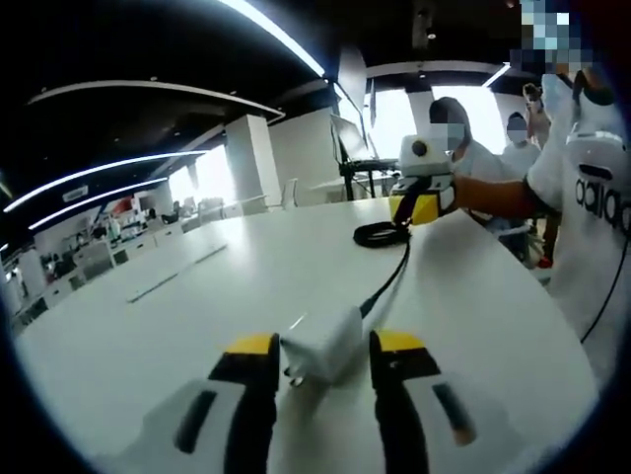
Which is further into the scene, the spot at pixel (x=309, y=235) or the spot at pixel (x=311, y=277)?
The farther one is the spot at pixel (x=309, y=235).
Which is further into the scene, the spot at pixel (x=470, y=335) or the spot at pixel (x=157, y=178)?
The farther one is the spot at pixel (x=157, y=178).
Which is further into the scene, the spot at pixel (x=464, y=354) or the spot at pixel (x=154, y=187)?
The farther one is the spot at pixel (x=154, y=187).
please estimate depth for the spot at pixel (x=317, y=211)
I'd estimate 70.9 cm.
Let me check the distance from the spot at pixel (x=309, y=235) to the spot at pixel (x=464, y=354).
That's roughly 37.9 cm.
